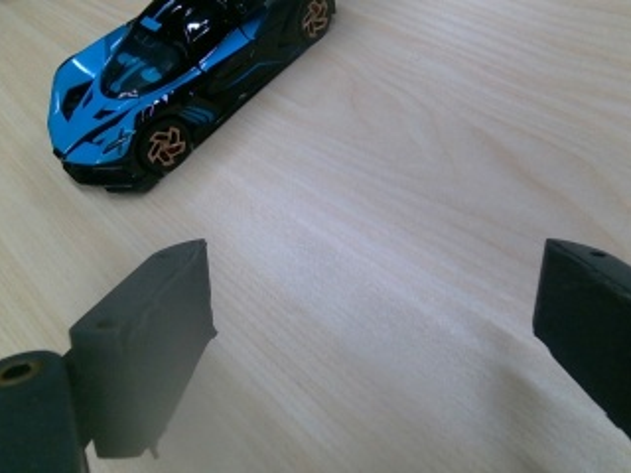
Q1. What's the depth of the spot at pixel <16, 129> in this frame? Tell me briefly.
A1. Looks like 21.4 cm.

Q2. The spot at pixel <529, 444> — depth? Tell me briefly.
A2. 10.9 cm from the camera.

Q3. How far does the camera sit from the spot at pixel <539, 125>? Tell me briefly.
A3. The spot at pixel <539, 125> sits about 15.5 cm away.

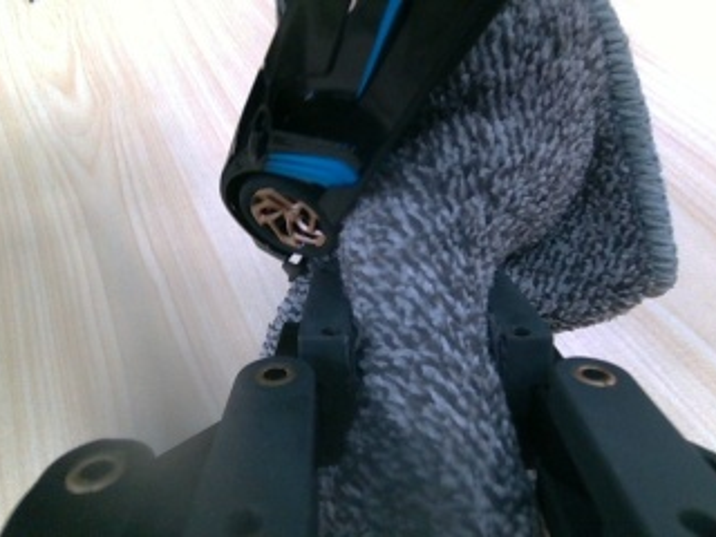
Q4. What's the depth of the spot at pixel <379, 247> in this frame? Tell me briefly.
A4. Looks like 7.8 cm.

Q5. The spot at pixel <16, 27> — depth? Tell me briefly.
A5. 33.2 cm from the camera.

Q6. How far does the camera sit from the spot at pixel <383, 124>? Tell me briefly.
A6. The spot at pixel <383, 124> sits about 8.3 cm away.

